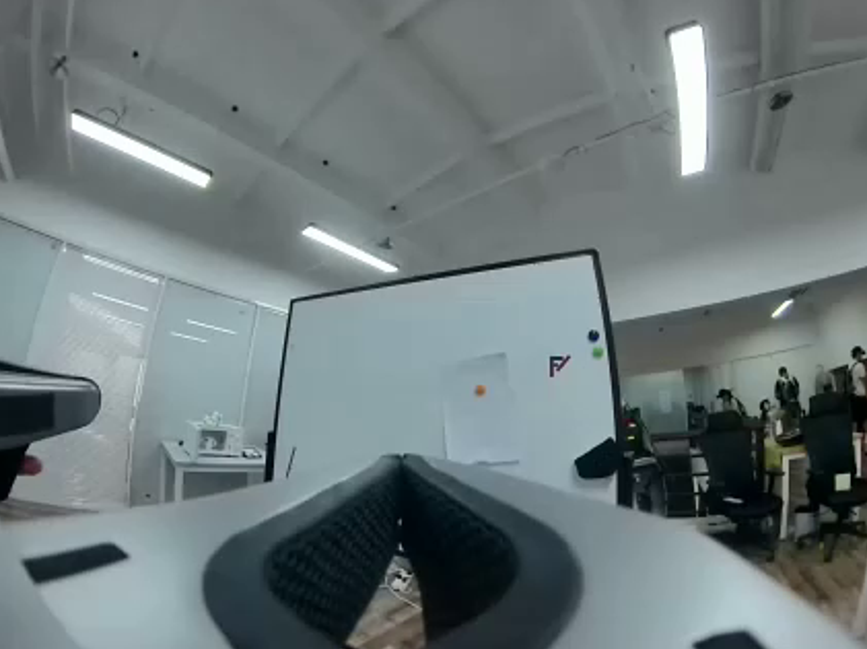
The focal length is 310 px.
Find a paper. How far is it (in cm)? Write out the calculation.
Location: (480, 411)
Opposite edges: (444, 416), (516, 407)
Span in pixels = √((516 − 444)² + (416 − 407)²) = 73 px
Physical span ≈ 21.5 cm
Depth = focal length × physical span ÷ span in pixels = 310 × 21.5 ÷ 73 = 91.3 cm
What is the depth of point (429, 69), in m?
2.39
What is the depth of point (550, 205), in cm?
388.3
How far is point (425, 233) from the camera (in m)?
4.65
